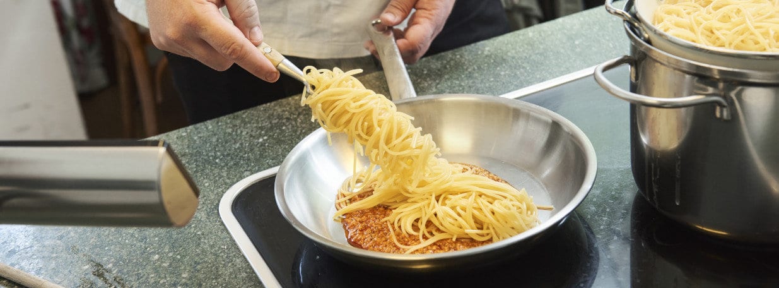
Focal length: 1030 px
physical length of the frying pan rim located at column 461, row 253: 11 inches.
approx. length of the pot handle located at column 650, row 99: 4 inches.
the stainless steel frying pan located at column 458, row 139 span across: 12 inches.
